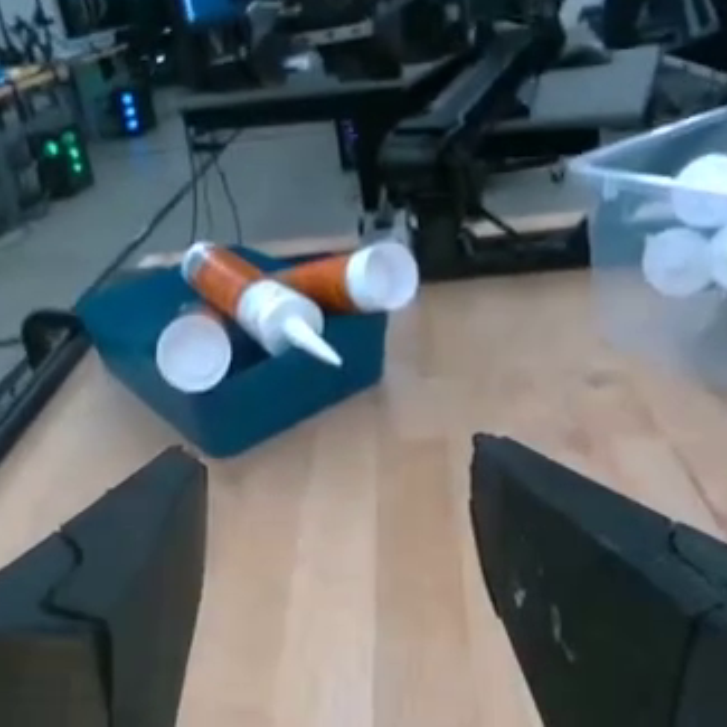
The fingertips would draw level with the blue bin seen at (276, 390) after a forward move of 0.391 m.
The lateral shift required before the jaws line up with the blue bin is 0.004 m to the left.
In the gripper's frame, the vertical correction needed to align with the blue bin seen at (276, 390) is 0.168 m down.
